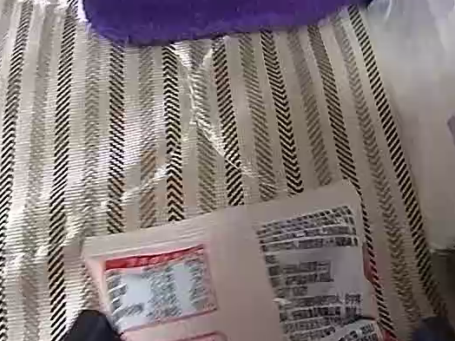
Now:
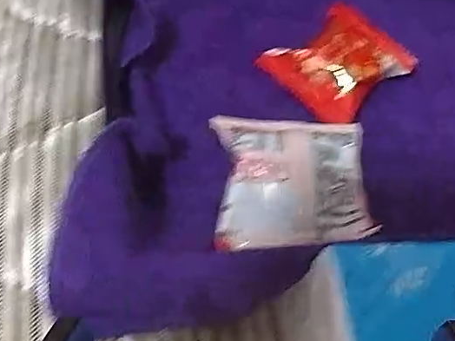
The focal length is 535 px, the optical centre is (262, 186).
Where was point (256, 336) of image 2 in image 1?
[341, 41]
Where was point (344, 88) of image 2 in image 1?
out of view
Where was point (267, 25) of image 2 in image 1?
out of view
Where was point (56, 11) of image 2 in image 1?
out of view
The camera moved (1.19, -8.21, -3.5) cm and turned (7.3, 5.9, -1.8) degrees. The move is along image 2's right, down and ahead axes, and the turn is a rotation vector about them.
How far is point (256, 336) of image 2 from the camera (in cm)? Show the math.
Same point in image 1: (341, 41)
Lens distortion: too large to triangulate
Depth by eye ≈ 20.7 cm
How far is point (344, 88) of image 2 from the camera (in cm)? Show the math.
Same point in image 1: out of view, so can't triangulate
Depth by eye ≈ 26.0 cm
